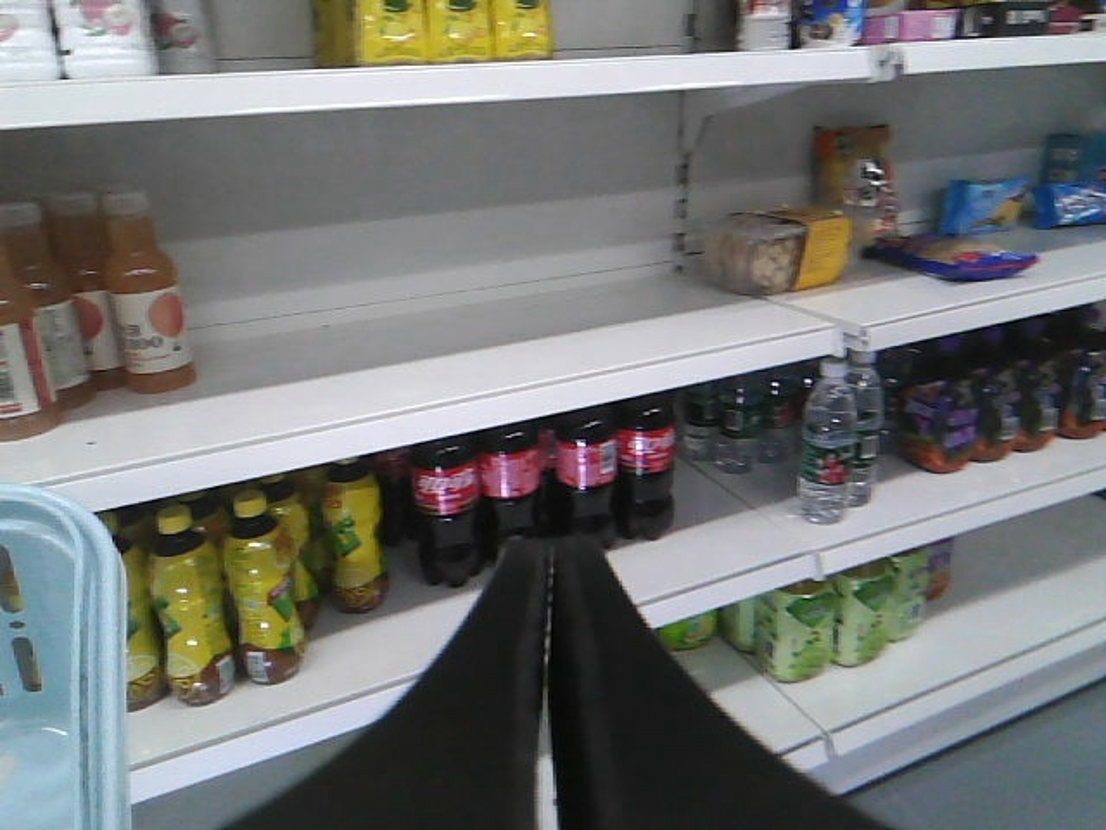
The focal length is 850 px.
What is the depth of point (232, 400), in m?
0.841
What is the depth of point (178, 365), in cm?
87.5
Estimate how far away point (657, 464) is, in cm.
107.5
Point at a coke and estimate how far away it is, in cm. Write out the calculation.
Position in the image: (647, 419)
Edge pixels: (620, 465), (673, 466)
Size in the image = √((673 - 620)² + (466 - 465)²) = 53 px
Physical size ≈ 6.9 cm
Depth = focal length · physical size / size in the image = 850 · 6.9 / 53 = 110.7 cm
